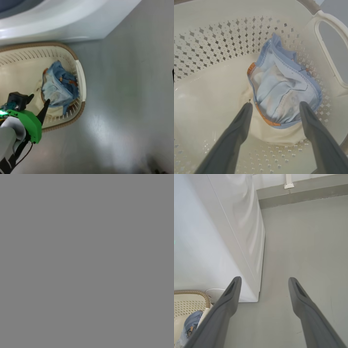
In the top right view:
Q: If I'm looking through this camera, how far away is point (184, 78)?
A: 22.7 centimeters
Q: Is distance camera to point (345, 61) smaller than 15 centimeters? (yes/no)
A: no
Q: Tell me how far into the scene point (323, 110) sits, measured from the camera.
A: 16.6 centimeters
